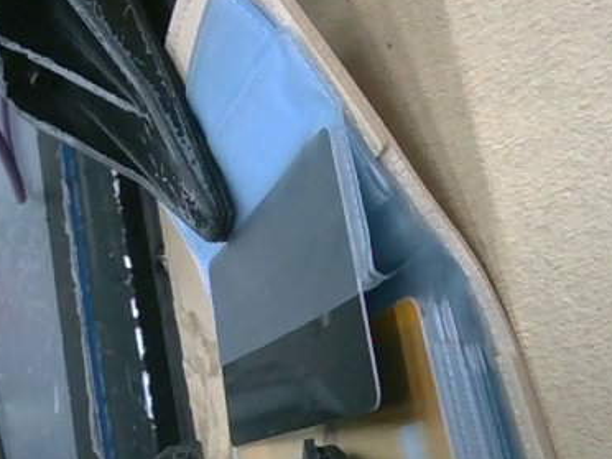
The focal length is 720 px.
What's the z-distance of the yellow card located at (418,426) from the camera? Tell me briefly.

The camera is 0.140 metres from the yellow card located at (418,426).

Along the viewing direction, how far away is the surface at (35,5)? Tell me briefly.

It's 0.190 metres away.

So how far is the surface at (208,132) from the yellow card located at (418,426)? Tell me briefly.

They're about 0.087 metres apart.

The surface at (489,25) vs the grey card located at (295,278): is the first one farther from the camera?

No.

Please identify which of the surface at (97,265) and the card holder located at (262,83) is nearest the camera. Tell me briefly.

It looks like the card holder located at (262,83) is nearer.

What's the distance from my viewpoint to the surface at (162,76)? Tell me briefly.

It's 0.174 metres away.

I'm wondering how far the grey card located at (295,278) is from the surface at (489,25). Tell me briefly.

Straight line: 0.065 metres.

